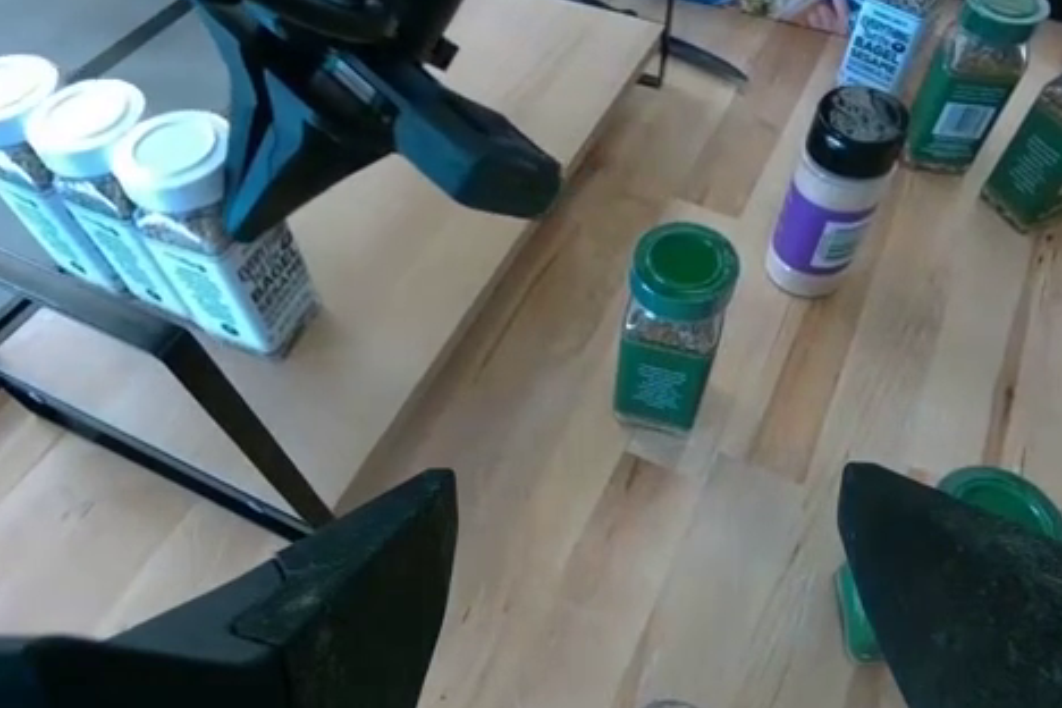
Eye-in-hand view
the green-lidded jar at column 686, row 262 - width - 40 mm
